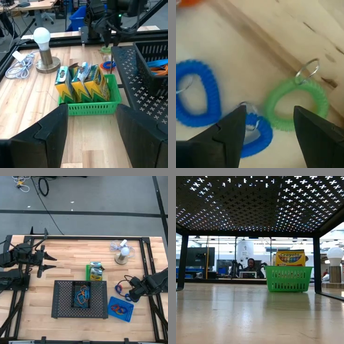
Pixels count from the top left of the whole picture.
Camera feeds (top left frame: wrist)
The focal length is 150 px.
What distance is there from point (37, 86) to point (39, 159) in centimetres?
47.7

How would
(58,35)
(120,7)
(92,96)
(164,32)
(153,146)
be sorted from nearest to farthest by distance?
(153,146), (92,96), (120,7), (164,32), (58,35)

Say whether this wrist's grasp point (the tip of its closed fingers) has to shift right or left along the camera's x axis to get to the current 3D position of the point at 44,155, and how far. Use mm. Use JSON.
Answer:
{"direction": "left", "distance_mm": 22}

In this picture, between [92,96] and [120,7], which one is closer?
[92,96]

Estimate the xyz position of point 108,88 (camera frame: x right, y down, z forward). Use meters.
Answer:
(0.069, 0.014, 0.432)

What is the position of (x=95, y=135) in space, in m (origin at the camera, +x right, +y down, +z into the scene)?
(0.027, 0.122, 0.356)

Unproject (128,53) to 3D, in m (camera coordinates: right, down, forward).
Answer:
(0.108, -0.076, 0.373)

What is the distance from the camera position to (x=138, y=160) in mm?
77

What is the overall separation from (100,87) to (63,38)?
458 mm

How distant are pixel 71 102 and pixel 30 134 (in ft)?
1.058

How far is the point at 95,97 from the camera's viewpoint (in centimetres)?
38.3

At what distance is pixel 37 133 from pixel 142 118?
53mm

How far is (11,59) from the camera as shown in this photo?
63.2 centimetres

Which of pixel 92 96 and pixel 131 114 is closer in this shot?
pixel 131 114

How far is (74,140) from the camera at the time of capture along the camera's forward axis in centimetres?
35.0

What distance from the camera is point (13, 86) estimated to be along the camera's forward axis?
0.515 metres

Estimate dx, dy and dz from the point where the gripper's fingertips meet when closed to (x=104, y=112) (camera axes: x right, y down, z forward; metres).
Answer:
(0.046, 0.053, 0.282)

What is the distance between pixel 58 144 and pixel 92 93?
30.2cm

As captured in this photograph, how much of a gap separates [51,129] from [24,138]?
0.012 metres

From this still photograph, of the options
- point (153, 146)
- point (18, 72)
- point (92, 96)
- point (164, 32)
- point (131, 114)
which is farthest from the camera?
point (164, 32)

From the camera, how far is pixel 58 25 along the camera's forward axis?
9.878 ft

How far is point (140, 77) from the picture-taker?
29.9cm

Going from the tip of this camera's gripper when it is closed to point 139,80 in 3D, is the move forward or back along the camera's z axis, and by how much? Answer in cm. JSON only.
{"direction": "forward", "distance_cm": 18.3}

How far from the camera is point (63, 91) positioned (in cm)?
36.5

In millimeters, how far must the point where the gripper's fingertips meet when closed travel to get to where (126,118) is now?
28

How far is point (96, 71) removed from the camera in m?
0.381

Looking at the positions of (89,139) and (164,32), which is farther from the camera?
(164,32)
